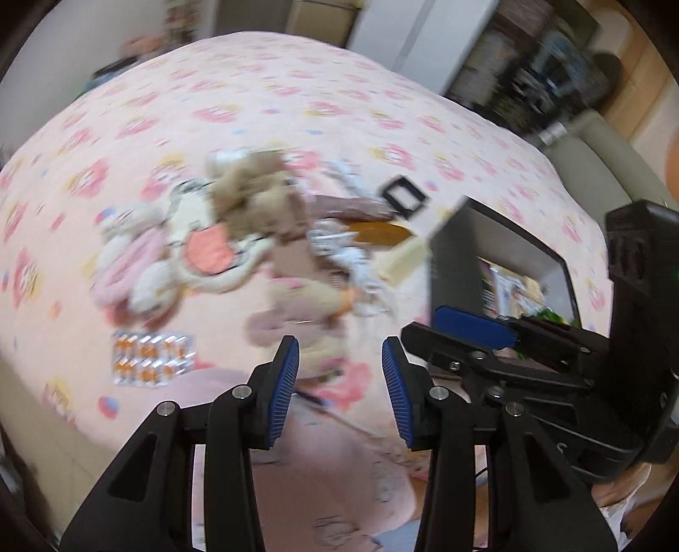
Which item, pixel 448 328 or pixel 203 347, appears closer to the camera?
pixel 448 328

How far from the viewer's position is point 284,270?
0.30 m

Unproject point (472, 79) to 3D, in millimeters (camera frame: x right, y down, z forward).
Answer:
(983, -1437, 1290)

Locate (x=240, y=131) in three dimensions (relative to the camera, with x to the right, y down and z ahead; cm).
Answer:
(-17.7, -26.6, 40.0)

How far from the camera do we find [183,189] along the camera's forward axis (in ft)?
0.96

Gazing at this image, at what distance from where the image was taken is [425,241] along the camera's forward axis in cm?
41.0

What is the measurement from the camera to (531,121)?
1.34 m

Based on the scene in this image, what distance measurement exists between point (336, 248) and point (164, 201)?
23.5cm

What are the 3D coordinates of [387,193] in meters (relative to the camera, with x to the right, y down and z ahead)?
(0.086, -0.142, 0.423)

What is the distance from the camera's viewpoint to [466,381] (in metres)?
0.10

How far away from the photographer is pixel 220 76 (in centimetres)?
50.4

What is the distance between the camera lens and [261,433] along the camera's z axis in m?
0.06

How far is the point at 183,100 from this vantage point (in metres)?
0.41

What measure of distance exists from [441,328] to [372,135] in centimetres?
49.0

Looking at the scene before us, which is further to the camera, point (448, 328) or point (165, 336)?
point (165, 336)

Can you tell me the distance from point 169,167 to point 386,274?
366mm

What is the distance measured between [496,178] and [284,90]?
2.040 ft

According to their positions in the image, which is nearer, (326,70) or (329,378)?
(329,378)

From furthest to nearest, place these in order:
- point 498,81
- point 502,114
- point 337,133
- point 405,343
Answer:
point 502,114, point 498,81, point 337,133, point 405,343

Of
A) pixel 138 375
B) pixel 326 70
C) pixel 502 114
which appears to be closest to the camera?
pixel 138 375

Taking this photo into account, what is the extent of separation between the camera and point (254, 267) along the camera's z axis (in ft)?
0.96

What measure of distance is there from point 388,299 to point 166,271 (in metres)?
0.27

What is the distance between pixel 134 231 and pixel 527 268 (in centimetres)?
64.5
